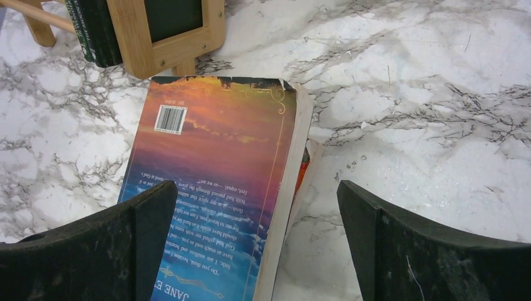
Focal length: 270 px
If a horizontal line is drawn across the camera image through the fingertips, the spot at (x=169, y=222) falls below it.
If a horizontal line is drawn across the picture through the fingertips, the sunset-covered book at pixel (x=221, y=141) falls above it.
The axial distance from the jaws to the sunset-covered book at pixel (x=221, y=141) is 5.4 cm.
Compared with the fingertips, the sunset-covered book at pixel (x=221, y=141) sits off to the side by 2.6 cm to the left.
